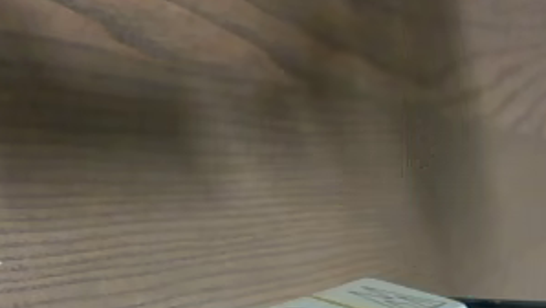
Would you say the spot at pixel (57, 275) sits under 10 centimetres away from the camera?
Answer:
No.
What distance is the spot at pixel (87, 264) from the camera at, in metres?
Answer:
Approximately 0.190 metres.
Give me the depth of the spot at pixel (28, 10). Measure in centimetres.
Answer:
Approximately 17.0 centimetres.
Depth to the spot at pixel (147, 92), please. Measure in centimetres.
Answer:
Approximately 20.9 centimetres.
